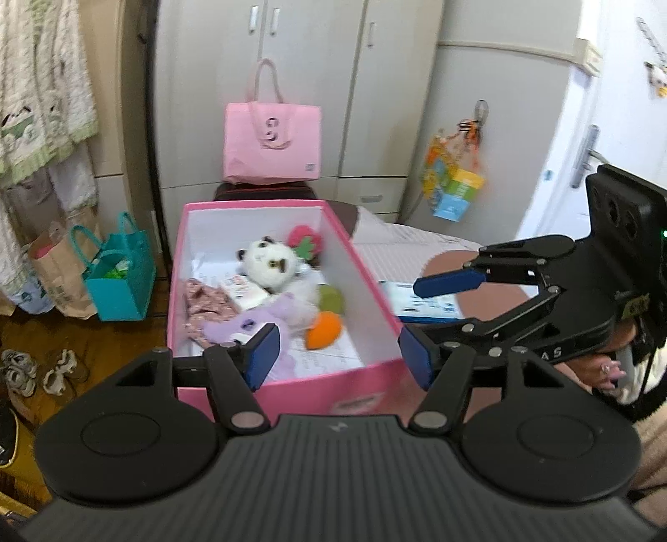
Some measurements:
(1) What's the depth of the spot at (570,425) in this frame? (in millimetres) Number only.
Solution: 45
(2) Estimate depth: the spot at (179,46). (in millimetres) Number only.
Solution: 718
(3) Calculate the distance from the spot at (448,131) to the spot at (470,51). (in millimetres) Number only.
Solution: 346
